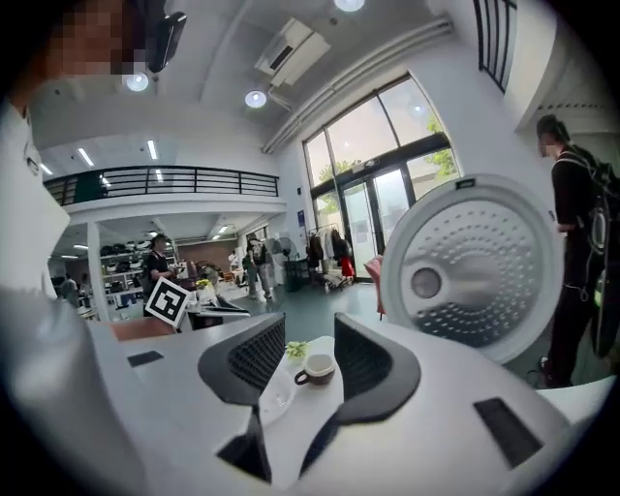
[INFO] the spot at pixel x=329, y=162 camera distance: 143 in
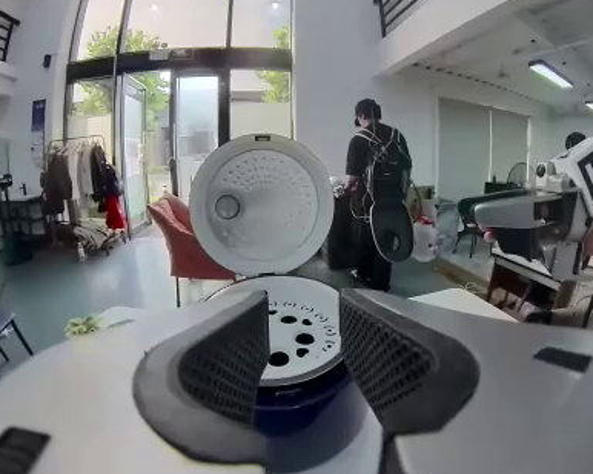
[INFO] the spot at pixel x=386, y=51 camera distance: 89 in
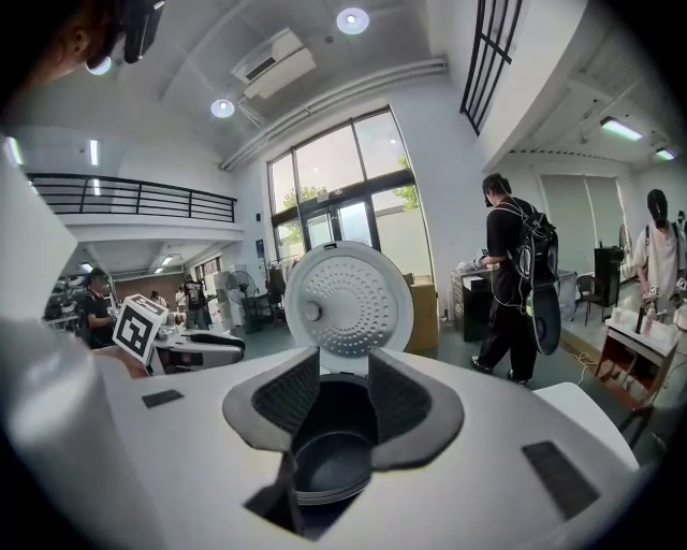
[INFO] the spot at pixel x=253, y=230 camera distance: 152 in
